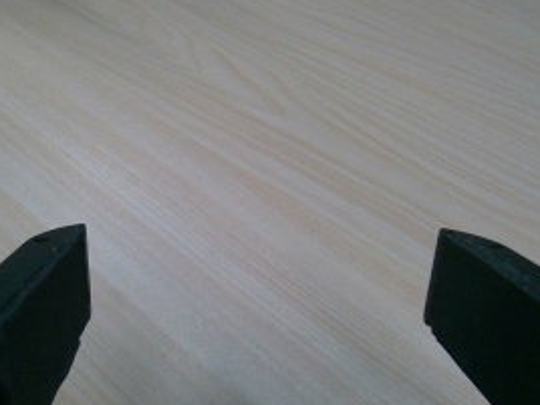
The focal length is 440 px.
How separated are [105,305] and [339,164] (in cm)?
12.8

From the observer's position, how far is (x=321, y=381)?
146 mm

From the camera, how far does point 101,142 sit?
0.19m

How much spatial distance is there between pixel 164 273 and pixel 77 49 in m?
0.15

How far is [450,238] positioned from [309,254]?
89 millimetres

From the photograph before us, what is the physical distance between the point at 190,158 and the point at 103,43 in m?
0.10

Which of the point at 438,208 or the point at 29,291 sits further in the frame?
the point at 438,208

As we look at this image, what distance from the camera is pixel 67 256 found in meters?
0.08

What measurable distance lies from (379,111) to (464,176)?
5.7 cm

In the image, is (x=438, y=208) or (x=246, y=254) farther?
(x=438, y=208)

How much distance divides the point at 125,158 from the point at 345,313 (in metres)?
0.11

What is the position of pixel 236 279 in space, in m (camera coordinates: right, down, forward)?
(-0.013, 0.029, 0.164)

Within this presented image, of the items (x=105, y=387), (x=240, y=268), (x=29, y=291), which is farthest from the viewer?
(x=240, y=268)

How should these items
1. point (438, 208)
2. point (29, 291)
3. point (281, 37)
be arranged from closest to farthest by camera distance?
point (29, 291) → point (438, 208) → point (281, 37)

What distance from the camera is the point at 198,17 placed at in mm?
284

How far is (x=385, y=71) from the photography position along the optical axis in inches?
11.25

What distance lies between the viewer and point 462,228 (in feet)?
0.68

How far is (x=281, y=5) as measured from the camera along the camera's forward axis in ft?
1.04

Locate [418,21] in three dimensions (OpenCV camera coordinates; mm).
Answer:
(109, -136, 348)

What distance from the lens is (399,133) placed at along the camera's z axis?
24.6 centimetres

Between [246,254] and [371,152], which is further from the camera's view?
[371,152]

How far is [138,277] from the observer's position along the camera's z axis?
15.4 cm

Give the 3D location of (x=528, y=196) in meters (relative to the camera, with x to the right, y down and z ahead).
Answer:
(0.127, -0.003, 0.234)
